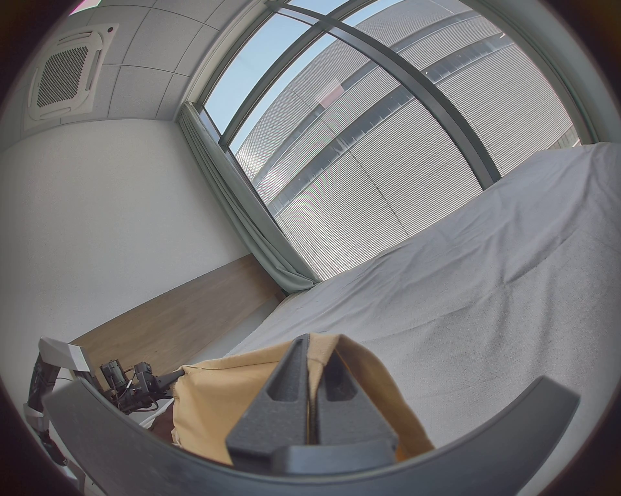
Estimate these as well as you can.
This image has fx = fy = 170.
Operator: What depth does the camera see the spot at pixel column 418, row 377 at (centimetres)?
Robot: Close to 17.3 centimeters.
Operator: Give the 3D distance separating the spot at pixel column 227, row 113 and the spot at pixel column 430, row 128. Measure in centimetres.
Robot: Straight line: 187.6 centimeters.
Operator: I need the actual distance from the spot at pixel column 189, row 271 to the spot at pixel column 391, row 333, not the on-screen one. Measure in centimetres.
Robot: Close to 116.6 centimeters.
Operator: At what distance from the camera does the spot at pixel column 391, row 333 appear (centimetres)?
Robot: Roughly 30.2 centimeters.
Operator: Estimate the camera's range to the spot at pixel column 227, row 113. Measure in centimetres.
Robot: Roughly 138.9 centimeters from the viewpoint.
Operator: Give me the depth of the spot at pixel column 310, row 312. Measure in centimetres.
Robot: That's 70.5 centimeters.
